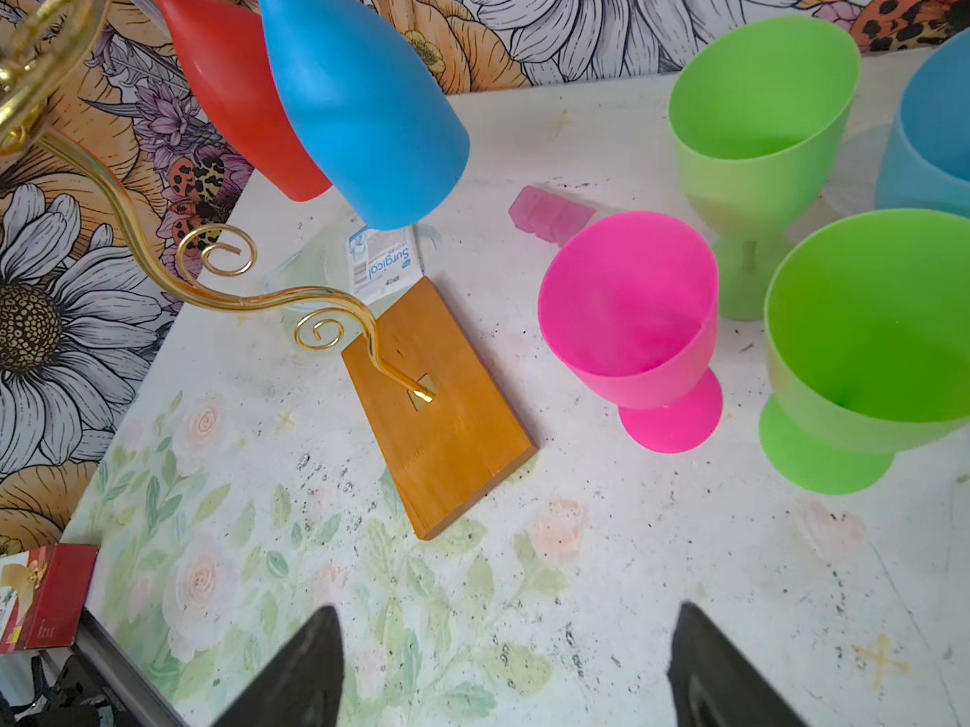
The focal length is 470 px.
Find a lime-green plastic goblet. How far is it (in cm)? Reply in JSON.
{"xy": [762, 94], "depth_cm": 26.5}
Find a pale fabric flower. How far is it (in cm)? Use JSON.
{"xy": [201, 587], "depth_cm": 48.9}
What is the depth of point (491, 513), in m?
0.386
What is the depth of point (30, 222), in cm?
57.3
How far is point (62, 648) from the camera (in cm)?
52.6
